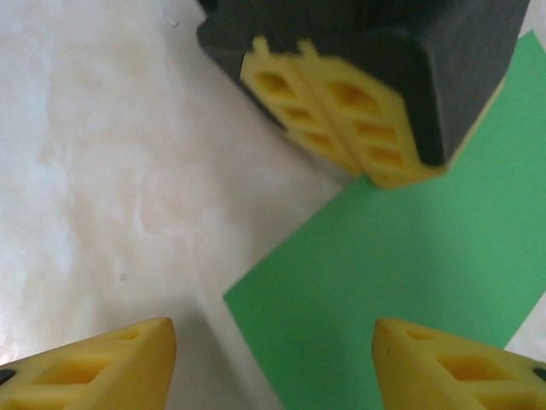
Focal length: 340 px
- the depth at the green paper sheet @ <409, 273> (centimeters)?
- Estimated at 12.1 cm.
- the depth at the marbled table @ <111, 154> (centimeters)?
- Estimated at 10.9 cm.
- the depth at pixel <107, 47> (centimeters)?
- Estimated at 11.5 cm.
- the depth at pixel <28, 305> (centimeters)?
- Estimated at 9.5 cm.
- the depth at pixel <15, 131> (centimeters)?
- Estimated at 10.2 cm.
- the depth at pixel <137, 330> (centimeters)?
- Estimated at 8.2 cm.
